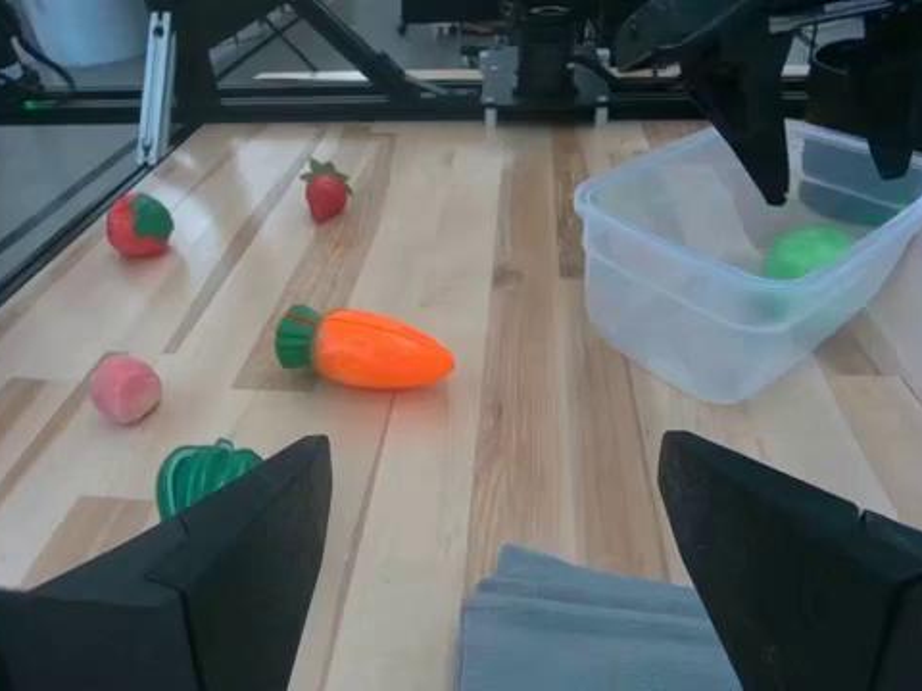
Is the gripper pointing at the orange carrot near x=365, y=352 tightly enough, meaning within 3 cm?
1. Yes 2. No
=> 2
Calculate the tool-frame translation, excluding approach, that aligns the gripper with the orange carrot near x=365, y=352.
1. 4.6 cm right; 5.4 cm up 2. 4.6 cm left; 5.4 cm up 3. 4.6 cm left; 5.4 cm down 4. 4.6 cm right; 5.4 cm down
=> 3
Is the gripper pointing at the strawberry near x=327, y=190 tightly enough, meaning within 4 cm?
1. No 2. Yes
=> 1
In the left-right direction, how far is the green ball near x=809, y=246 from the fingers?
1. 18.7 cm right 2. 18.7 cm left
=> 1
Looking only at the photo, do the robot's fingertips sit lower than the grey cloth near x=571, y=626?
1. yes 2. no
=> 2
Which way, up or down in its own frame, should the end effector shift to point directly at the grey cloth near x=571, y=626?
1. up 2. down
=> 2
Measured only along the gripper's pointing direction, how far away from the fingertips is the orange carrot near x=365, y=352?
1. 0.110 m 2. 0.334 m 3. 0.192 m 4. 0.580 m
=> 3
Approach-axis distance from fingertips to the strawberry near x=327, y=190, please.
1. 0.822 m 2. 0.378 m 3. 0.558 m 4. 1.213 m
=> 2
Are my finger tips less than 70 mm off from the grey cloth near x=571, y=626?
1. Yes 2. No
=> 2
